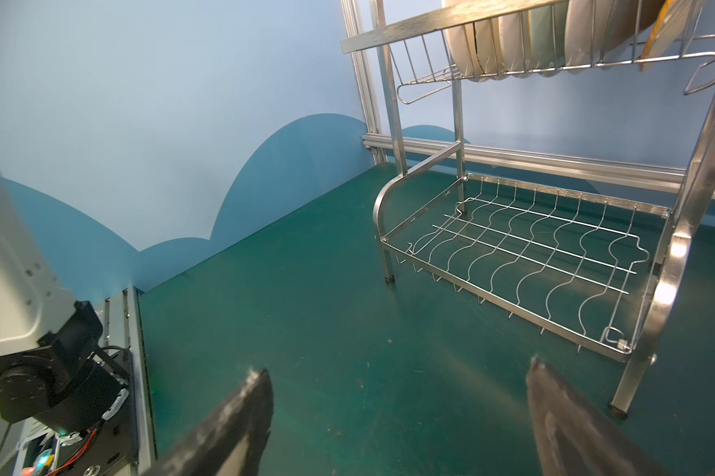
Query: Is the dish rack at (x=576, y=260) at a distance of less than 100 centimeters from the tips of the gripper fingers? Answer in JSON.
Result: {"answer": true}
